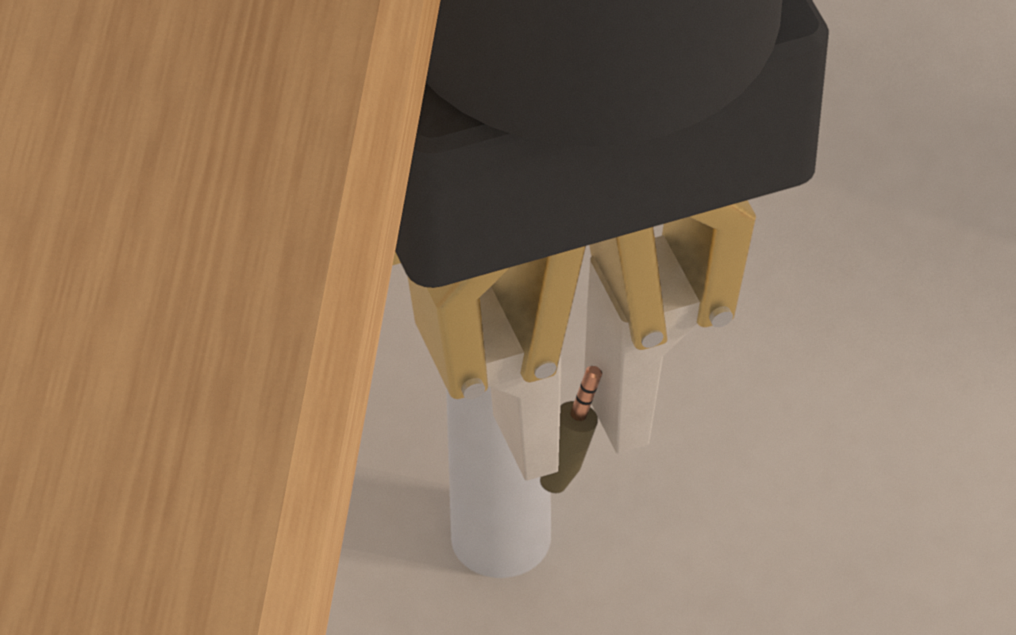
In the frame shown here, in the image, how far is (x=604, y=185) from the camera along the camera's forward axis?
770mm

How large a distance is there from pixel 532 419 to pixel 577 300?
1.278 feet

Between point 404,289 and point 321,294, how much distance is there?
0.601m

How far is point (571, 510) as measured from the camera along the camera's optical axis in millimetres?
1175

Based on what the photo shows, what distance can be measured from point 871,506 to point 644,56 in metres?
0.467

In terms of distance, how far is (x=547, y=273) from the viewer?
79.9cm

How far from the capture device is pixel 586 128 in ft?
2.418

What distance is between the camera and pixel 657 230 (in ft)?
4.071

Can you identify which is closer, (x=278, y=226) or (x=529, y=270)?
(x=278, y=226)

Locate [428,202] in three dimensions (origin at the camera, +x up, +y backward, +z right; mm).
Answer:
(21, -756, -14)

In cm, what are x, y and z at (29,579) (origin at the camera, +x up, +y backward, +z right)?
(-3.7, -59.3, -6.8)

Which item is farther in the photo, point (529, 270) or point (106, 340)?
point (529, 270)

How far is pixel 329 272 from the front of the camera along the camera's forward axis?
2.063 ft

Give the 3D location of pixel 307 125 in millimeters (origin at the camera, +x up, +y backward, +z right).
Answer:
(30, -648, -31)

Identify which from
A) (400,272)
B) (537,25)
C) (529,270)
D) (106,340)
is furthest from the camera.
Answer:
(400,272)

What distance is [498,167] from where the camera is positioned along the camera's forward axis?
0.755 metres

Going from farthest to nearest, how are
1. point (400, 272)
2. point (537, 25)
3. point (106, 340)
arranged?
1. point (400, 272)
2. point (537, 25)
3. point (106, 340)

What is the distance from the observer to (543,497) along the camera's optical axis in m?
1.142

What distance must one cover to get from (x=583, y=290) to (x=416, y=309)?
40.5cm

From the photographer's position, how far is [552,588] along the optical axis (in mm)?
1157

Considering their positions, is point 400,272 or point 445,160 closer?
point 445,160

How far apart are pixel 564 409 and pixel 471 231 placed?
10.0cm

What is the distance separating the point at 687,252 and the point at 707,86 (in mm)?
93
